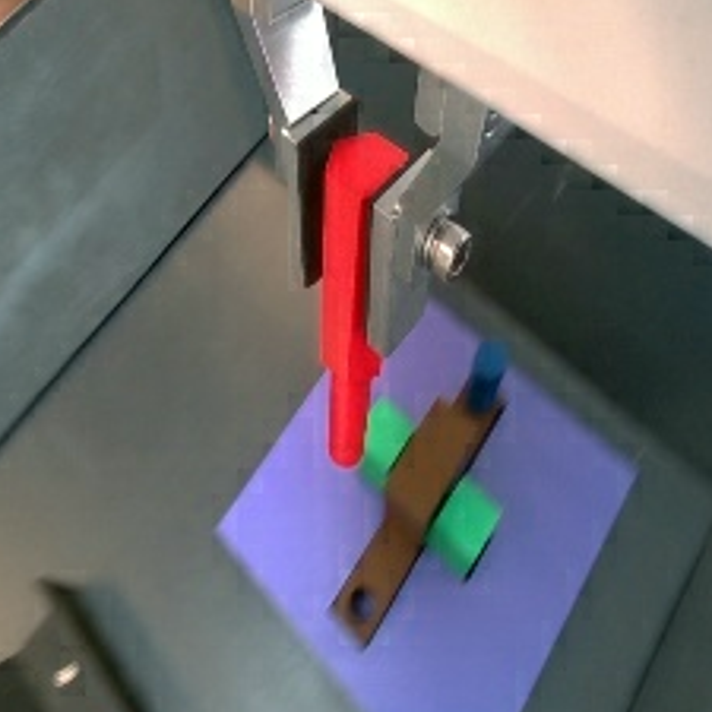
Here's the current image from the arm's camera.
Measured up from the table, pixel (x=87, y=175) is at 6.8 centimeters.
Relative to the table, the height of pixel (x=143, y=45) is 9.5 centimeters.
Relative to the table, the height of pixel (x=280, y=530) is 5.3 centimeters.
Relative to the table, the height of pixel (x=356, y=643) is 5.3 centimeters.
